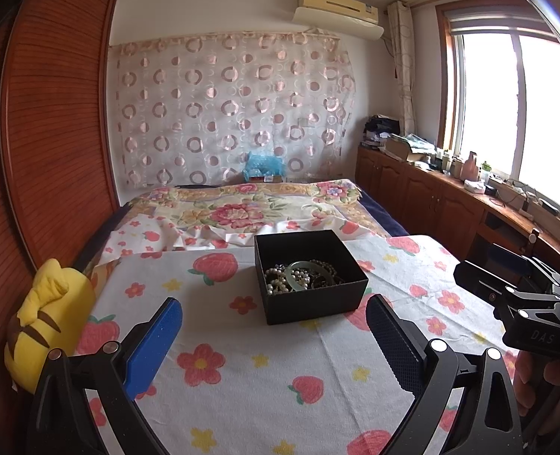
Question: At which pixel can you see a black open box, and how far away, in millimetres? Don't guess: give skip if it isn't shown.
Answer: x=314, y=301, 258 mm

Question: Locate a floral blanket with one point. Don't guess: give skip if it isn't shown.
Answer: x=253, y=207

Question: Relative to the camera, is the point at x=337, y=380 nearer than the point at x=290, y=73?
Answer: yes

